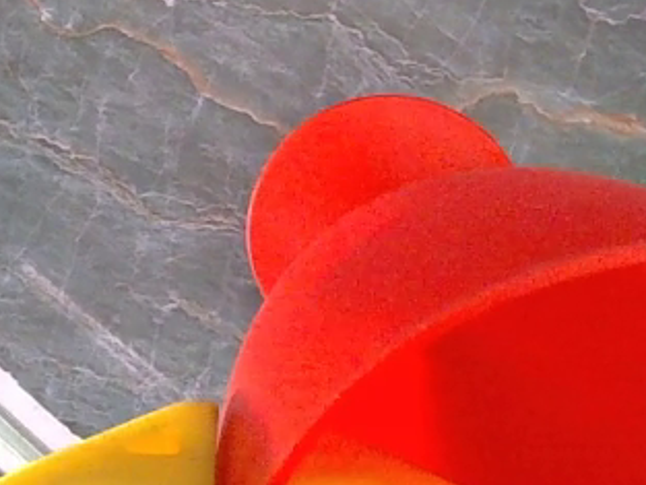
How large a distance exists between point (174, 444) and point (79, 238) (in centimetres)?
17.7

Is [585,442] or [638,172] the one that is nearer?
[585,442]

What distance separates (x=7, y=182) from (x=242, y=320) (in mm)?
86

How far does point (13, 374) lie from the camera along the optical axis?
25.3 centimetres

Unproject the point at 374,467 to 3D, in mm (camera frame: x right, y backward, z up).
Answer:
(4, -79, -21)

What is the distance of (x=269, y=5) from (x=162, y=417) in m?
0.17

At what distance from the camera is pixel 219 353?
9.87 inches

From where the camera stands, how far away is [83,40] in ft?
0.78

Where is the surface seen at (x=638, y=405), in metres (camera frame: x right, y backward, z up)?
(0.045, -0.126, -0.023)

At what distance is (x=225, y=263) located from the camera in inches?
9.74

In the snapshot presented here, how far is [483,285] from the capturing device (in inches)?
2.60

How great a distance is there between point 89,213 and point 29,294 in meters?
0.03

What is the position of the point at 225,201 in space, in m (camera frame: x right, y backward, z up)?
(-0.030, -0.245, 0.013)

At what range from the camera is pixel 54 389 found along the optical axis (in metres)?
0.25

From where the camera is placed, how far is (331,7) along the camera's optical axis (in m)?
0.24

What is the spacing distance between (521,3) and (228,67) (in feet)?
0.29

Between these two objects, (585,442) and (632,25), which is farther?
(632,25)

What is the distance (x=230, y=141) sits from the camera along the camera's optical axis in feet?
0.80

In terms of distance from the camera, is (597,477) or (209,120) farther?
(209,120)

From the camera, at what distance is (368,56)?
239 millimetres

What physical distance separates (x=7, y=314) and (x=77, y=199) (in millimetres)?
44
